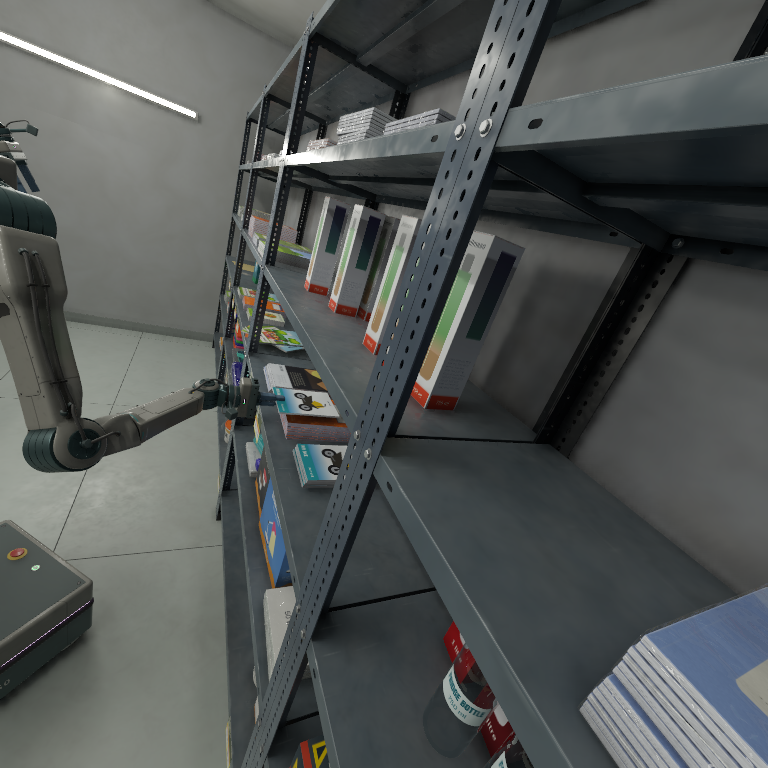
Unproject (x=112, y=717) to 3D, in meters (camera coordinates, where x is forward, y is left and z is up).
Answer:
(1.133, 0.840, -1.031)

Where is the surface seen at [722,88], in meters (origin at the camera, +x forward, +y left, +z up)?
(0.194, -0.179, 0.157)

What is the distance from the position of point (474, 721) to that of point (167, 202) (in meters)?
3.94

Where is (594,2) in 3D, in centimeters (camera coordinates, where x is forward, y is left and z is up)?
(69.6, -40.0, 72.4)

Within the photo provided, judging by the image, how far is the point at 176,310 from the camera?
3622 millimetres

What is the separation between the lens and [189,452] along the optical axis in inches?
90.01

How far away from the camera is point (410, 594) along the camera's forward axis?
0.76 m

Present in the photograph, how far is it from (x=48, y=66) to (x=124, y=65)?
1.568ft

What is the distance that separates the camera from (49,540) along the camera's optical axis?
1.55 meters

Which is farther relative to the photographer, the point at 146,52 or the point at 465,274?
the point at 146,52

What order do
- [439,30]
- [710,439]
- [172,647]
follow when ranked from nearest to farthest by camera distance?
1. [710,439]
2. [439,30]
3. [172,647]

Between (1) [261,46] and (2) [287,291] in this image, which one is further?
(1) [261,46]

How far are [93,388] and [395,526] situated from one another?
8.705ft

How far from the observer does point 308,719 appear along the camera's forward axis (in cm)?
82.5

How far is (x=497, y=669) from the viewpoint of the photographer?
0.917 feet

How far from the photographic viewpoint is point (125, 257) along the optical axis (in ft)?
10.72

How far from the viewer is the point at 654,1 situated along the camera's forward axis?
61.8 cm

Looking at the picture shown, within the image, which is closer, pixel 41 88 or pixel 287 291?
pixel 287 291

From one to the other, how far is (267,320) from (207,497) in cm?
102.7

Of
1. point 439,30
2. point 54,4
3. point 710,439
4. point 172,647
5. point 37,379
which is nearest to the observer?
point 710,439

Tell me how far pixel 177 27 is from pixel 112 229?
1605mm

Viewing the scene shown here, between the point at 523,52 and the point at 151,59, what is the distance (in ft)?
12.35

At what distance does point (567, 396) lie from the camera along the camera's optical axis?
0.64m
